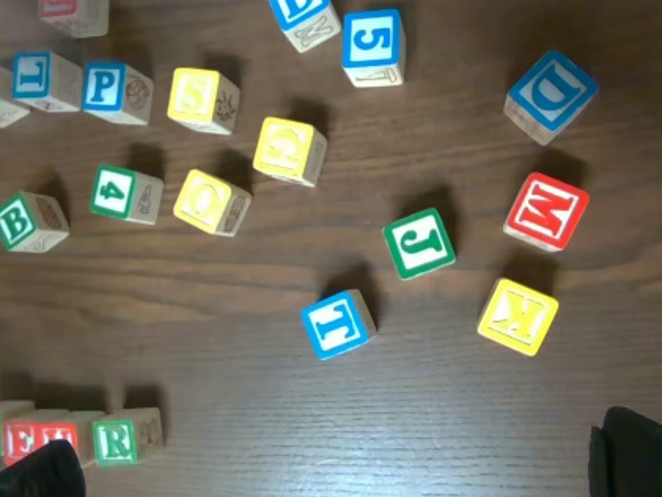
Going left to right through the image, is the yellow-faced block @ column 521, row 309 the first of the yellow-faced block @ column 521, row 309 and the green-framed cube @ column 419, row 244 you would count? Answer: No
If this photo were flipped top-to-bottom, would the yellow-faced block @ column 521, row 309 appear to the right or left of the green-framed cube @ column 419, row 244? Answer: Right
